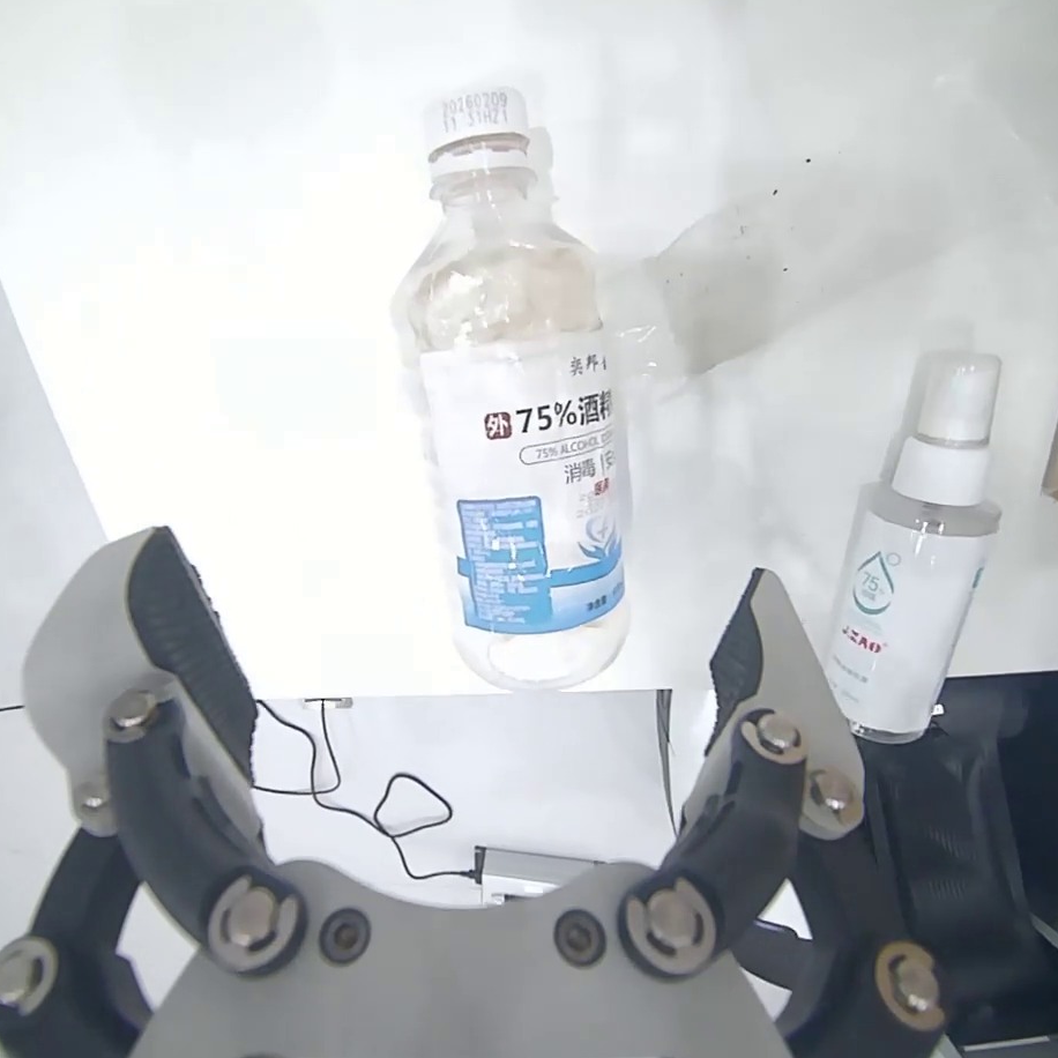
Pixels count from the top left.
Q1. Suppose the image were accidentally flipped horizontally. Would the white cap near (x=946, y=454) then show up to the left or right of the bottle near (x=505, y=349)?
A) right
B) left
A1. B)

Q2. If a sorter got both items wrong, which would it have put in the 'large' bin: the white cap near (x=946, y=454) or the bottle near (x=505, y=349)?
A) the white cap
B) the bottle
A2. A)

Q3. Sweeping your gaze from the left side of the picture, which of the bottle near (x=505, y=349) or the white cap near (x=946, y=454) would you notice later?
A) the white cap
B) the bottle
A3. A)

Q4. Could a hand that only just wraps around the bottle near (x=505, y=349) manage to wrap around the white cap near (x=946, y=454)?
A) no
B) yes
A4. B)

